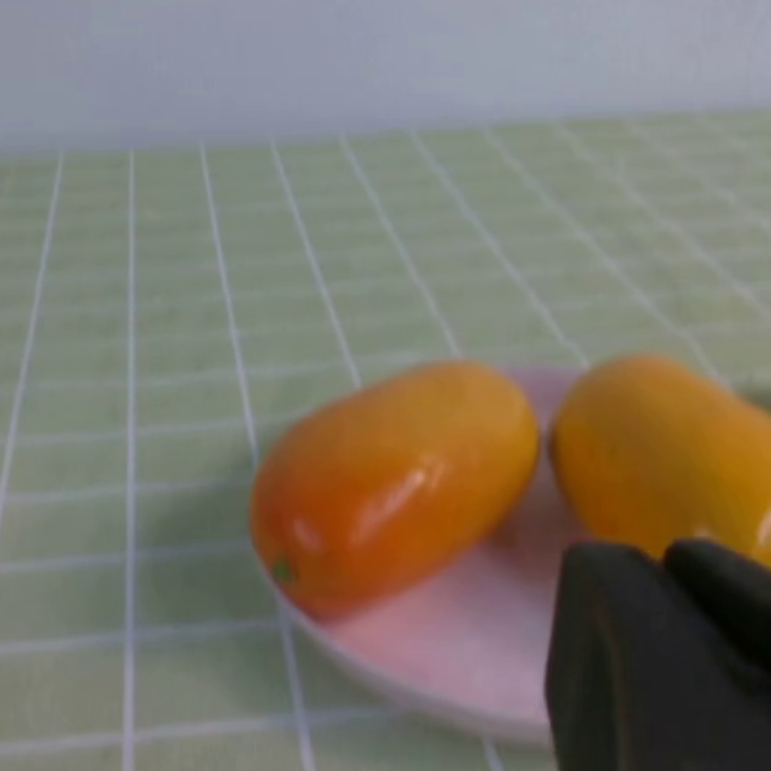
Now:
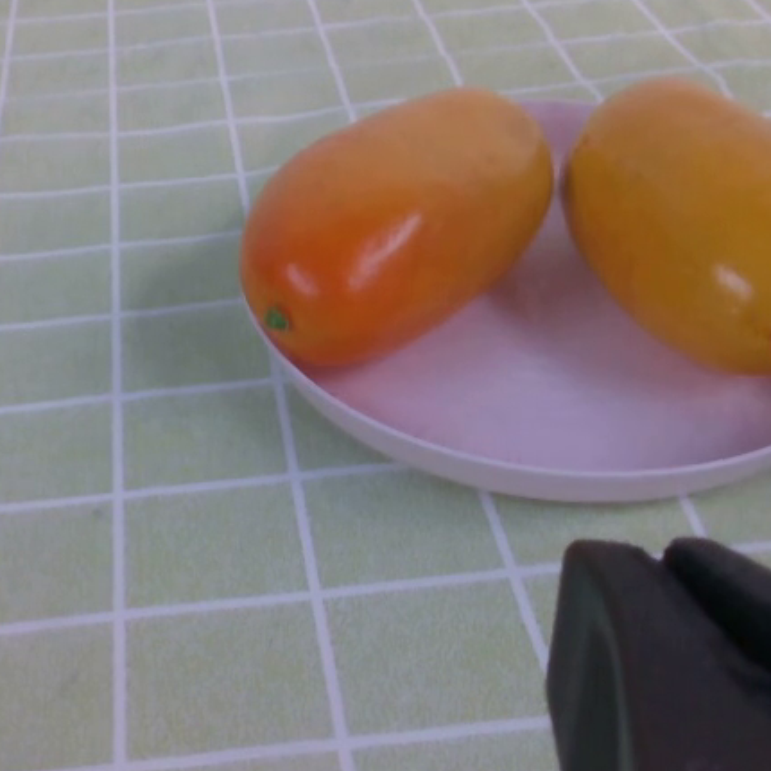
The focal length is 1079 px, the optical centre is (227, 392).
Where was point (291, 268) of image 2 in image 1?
[297, 525]
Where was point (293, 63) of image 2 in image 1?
[297, 320]
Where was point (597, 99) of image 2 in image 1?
[581, 363]
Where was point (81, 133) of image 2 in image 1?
[101, 381]
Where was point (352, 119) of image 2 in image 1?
[354, 378]
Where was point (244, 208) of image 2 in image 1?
[253, 458]
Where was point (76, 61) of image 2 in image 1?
[98, 315]
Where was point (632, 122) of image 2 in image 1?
[608, 389]
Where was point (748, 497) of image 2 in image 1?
hidden
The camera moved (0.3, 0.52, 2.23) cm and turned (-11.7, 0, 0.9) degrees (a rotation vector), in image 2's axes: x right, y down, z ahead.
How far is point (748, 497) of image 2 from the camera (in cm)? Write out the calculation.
Same point in image 1: hidden, so can't triangulate
Depth by eye: about 27.6 cm
